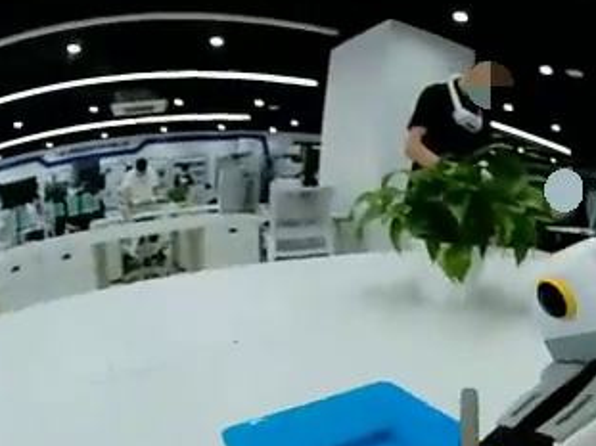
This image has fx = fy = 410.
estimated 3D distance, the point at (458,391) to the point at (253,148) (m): 5.28
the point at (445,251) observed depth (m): 0.72
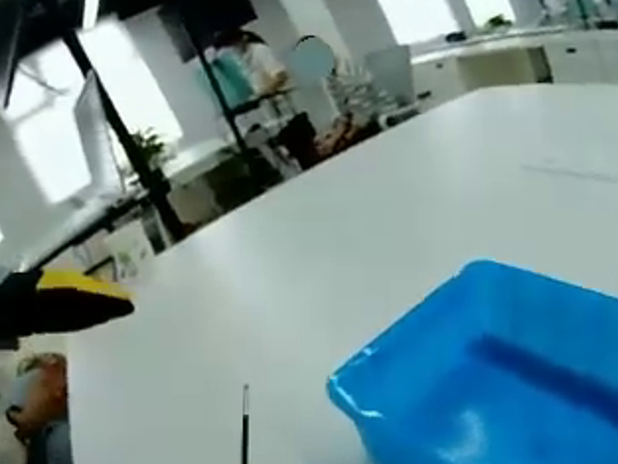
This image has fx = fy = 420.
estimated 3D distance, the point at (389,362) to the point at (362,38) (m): 4.07
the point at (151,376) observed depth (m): 0.34
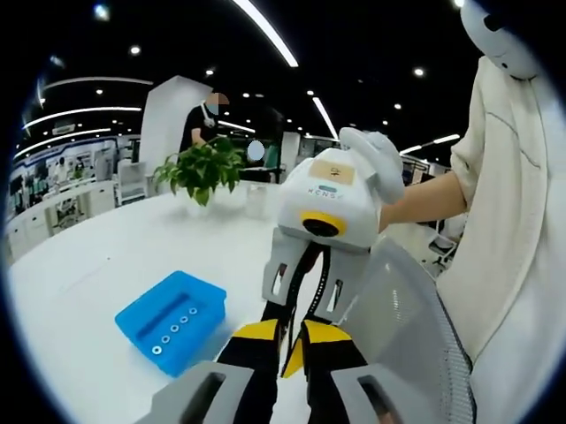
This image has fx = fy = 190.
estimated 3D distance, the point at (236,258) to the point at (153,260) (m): 0.24
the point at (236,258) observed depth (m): 0.47
